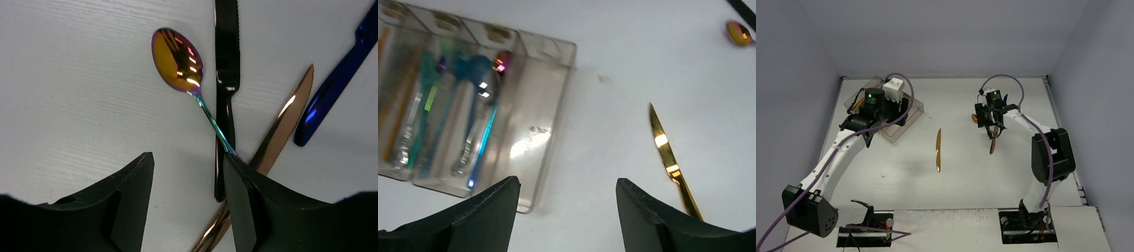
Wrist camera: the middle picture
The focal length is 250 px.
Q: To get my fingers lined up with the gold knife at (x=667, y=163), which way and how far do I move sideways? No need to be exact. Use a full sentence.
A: To line the gripper up with the gold knife at (x=667, y=163), it needs to move 14 centimetres right.
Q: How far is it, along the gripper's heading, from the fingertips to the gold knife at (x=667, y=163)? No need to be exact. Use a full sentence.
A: Along the tool axis, the gold knife at (x=667, y=163) sits beyond the tool tip by 14 centimetres.
